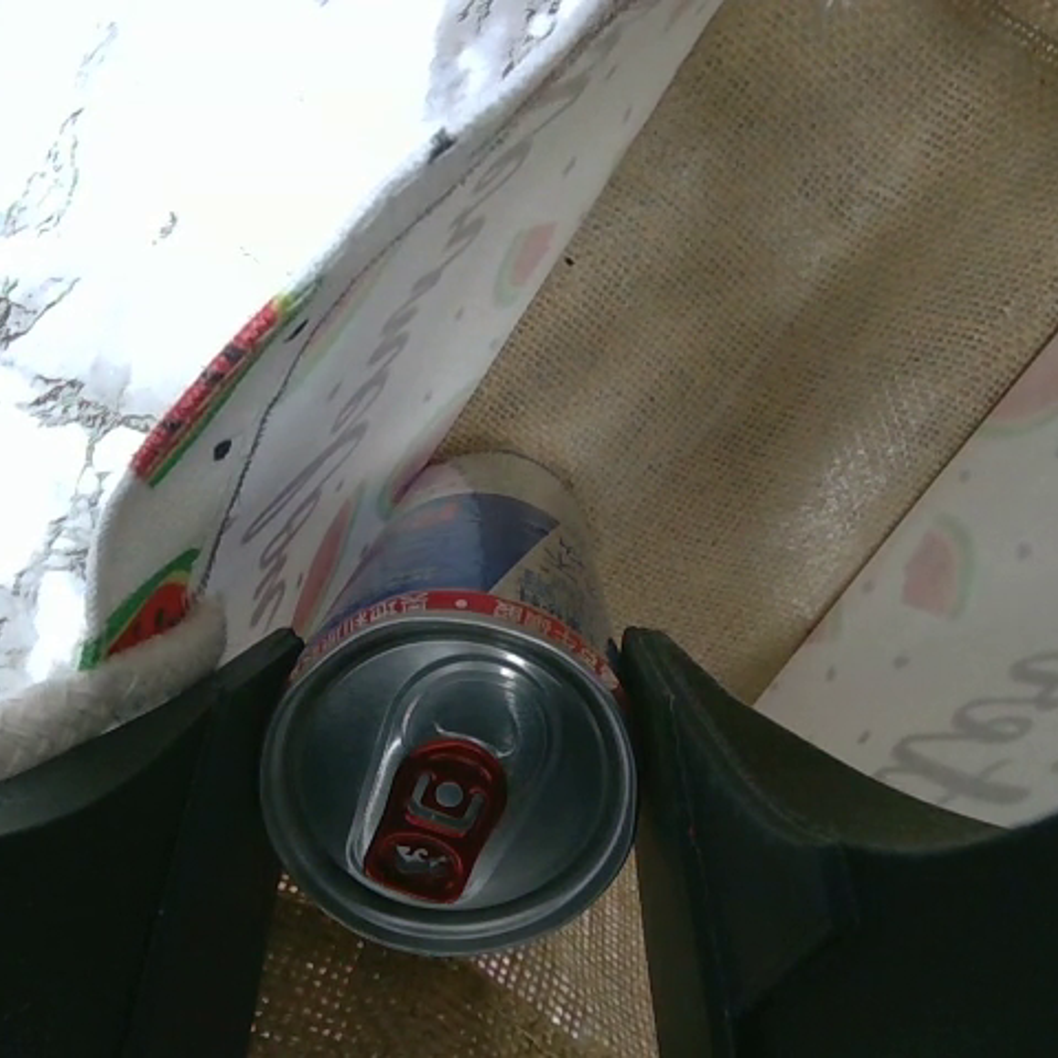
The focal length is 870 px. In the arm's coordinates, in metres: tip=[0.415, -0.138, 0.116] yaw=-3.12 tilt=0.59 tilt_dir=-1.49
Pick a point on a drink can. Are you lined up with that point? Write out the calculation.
Drink can: at (450, 761)
Going straight down, the gripper lands at: (464, 648)
Gap right in the image ~ 0.001 m
Gap up in the image ~ 0.000 m
Image right, in the arm's axes = (cos(yaw), sin(yaw)) = (cos(-3.12), sin(-3.12)) = (-1.000, -0.022)
Image up, in the arm's axes = (-sin(yaw), cos(yaw)) = (0.022, -1.000)
Move = gap right * image right + gap up * image up = 0.001 * (-1.000, -0.022) + 0.000 * (0.022, -1.000) = (-0.001, 0.000) m
Target = tip + move = (0.415, -0.138) + (-0.001, 0.000) = (0.414, -0.138) m
Length of the move = sqrt((-0.001)**2 + 0.000**2) = 0.001 m
Lined up (within 0.02 m)? 0.001 < 0.02, so yes
